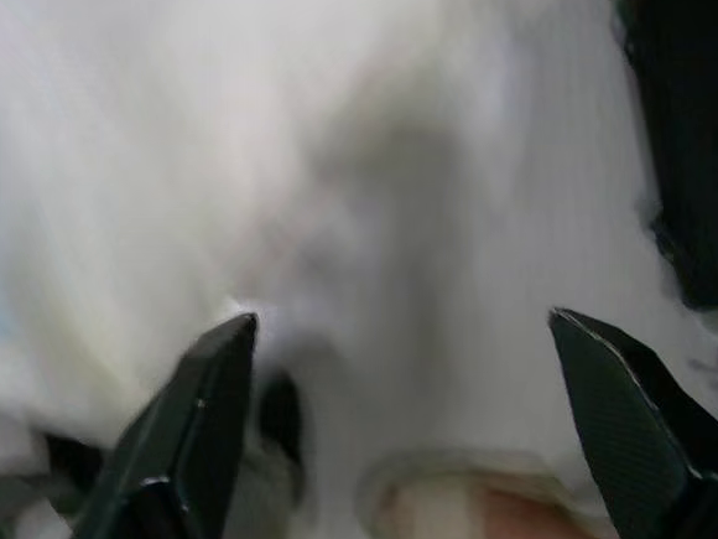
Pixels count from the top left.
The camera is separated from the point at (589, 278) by 32.4 inches.
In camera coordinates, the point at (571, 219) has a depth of 32.3 inches.
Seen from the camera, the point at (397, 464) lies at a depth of 32.6 inches.
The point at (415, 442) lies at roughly 33.1 inches from the camera.
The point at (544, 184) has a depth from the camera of 31.3 inches.
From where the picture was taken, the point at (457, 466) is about 33.4 inches away.
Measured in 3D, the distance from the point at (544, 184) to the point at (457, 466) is 19.0 inches.
